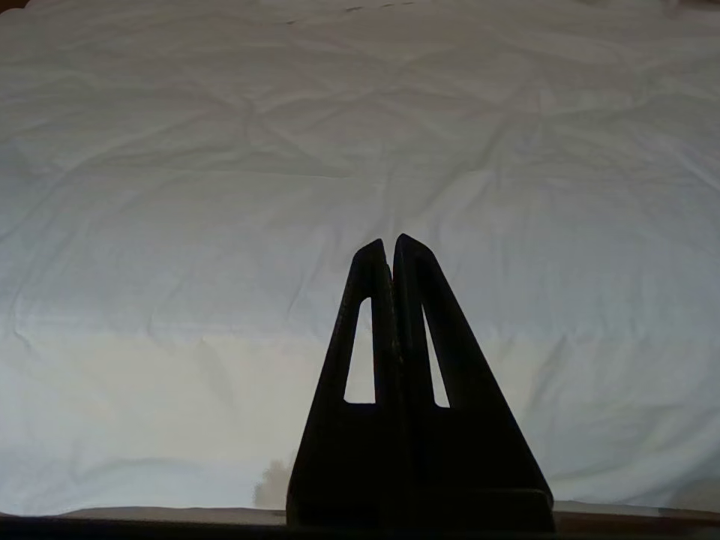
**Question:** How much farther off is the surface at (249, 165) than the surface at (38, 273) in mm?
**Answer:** Just about 77 millimetres.

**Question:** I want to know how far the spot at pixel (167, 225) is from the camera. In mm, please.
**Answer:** Around 396 millimetres.

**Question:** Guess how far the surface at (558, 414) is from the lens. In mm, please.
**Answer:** It's about 352 millimetres away.

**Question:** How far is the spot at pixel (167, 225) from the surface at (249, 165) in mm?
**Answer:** The distance is about 99 millimetres.

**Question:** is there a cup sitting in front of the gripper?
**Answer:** no, there's no cup

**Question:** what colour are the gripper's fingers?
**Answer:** the gripper's fingers are black.

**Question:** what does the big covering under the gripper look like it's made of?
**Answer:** it looks like it's made of thin, wrinkled fabric.

